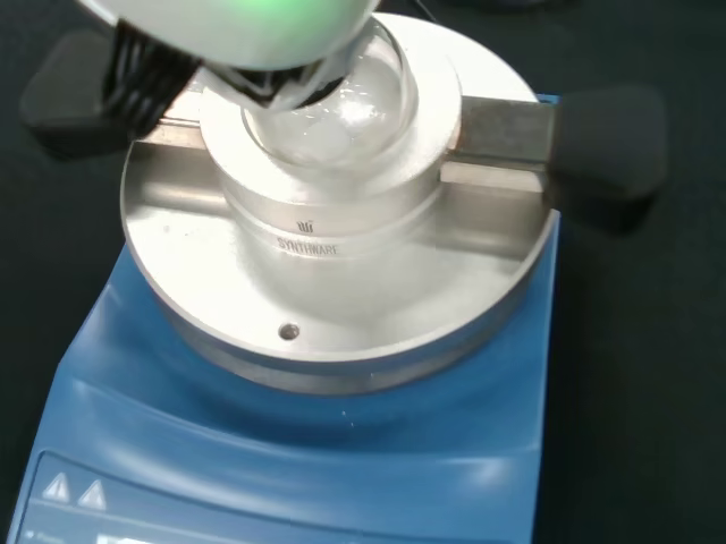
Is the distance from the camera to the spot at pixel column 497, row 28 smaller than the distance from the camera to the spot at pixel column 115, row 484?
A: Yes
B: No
B: No
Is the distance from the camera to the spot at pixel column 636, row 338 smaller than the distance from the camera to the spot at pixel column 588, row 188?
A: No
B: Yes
A: No
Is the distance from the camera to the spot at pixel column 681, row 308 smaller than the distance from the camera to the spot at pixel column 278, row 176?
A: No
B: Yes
A: No
